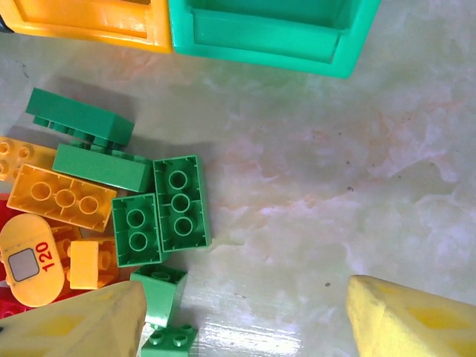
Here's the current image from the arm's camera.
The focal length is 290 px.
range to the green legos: 8 in.
